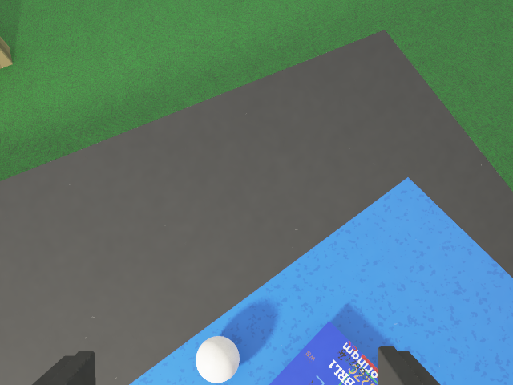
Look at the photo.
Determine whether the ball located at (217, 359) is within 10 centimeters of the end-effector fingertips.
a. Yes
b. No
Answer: b
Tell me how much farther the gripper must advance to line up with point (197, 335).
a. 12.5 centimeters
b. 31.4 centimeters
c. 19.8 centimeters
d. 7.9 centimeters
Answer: b
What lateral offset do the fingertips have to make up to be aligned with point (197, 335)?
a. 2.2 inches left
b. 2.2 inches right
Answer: a
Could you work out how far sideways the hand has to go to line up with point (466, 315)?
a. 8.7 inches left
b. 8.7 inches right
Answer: b
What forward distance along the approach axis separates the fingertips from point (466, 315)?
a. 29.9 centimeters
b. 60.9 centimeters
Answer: a
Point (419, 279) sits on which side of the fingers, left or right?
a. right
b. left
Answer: a
